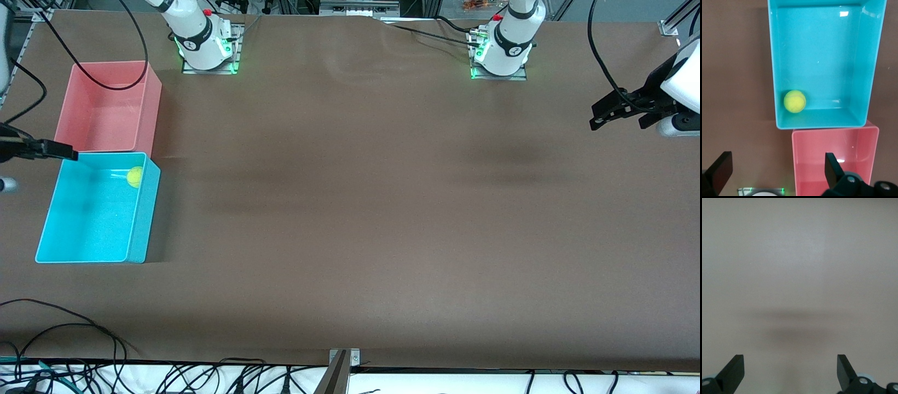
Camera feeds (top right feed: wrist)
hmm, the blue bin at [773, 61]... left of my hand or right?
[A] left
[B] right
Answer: A
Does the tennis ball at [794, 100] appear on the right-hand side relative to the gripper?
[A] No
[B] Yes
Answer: B
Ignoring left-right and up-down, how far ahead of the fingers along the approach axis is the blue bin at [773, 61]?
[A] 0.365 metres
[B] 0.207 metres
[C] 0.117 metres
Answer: B
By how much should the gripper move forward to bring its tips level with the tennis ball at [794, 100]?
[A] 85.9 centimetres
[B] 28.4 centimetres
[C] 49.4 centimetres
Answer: B
